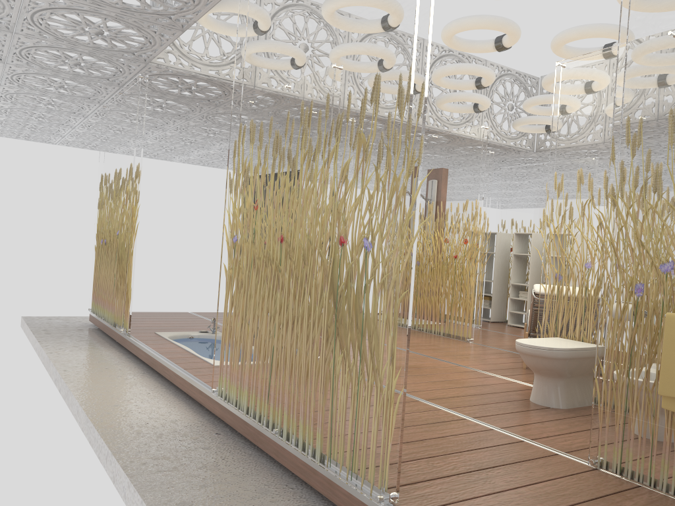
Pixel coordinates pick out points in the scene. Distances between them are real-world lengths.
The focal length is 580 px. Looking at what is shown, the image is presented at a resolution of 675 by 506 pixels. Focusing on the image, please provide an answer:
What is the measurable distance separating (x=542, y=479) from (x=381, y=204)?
147cm

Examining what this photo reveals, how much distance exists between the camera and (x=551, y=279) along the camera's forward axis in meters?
4.59

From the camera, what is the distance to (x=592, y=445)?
286 cm

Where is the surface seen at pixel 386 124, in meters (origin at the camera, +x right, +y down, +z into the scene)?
(0.20, -0.51, 2.34)

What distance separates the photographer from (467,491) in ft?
8.08

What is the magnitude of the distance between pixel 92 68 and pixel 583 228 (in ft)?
17.4

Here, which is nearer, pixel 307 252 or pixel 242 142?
pixel 307 252

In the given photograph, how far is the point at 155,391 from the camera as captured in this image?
4369 mm

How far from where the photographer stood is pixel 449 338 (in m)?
7.24

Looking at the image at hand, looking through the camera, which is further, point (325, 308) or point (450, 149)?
point (450, 149)

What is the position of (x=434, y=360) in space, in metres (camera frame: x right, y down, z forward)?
(0.93, 1.03, 5.60)

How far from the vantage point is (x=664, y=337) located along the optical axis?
2.47 m

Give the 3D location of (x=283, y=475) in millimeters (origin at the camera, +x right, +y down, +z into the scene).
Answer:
(-268, 1111, 2919)

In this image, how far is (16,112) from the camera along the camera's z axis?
9170 millimetres

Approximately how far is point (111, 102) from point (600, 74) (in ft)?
17.5

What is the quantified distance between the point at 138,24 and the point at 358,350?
3.94m

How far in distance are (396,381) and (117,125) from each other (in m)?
5.46

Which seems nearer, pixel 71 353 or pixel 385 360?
pixel 385 360

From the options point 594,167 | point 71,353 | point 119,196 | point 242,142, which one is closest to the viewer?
point 242,142

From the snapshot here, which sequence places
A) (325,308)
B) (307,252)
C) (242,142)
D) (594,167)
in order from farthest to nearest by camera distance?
(594,167)
(242,142)
(307,252)
(325,308)

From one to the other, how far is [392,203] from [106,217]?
5347mm

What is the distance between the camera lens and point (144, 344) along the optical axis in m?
5.33

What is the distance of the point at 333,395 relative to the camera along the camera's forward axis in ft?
8.35
